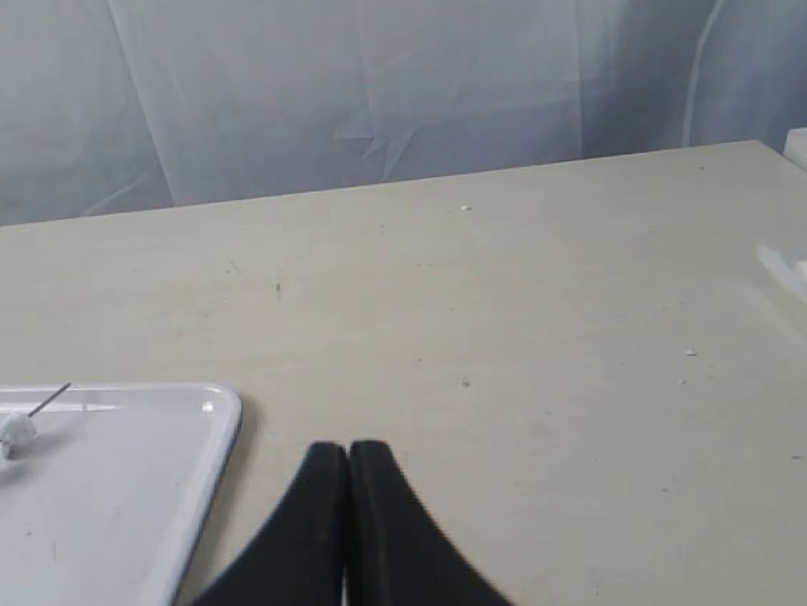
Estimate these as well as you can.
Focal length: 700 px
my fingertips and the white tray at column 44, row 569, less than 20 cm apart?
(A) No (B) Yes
A

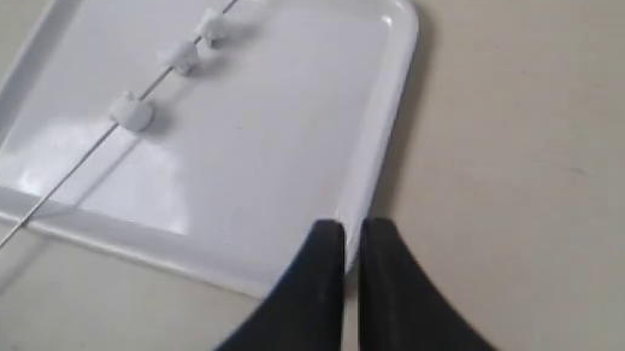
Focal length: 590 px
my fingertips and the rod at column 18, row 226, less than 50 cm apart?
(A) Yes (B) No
A

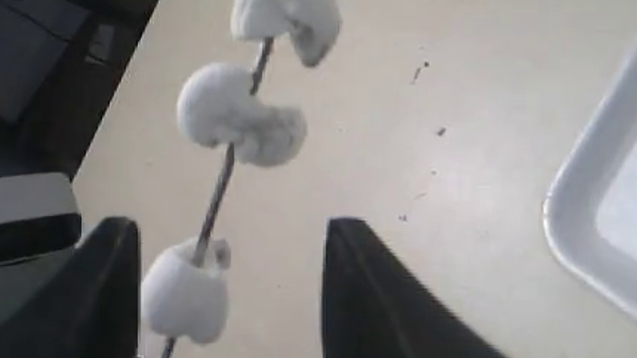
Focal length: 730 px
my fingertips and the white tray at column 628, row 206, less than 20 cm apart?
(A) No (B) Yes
A

